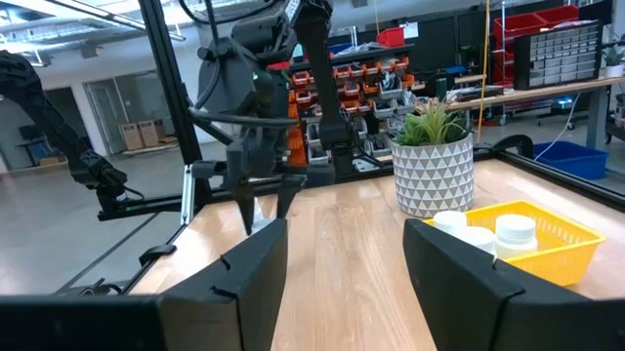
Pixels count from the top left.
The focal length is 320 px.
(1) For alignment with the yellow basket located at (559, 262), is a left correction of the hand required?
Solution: no
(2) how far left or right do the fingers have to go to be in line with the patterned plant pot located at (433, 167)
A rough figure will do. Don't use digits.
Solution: right seventeen centimetres
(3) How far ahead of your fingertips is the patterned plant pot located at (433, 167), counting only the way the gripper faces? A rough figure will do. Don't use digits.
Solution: thirty-eight centimetres
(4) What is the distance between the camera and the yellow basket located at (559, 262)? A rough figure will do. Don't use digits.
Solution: thirty-one centimetres
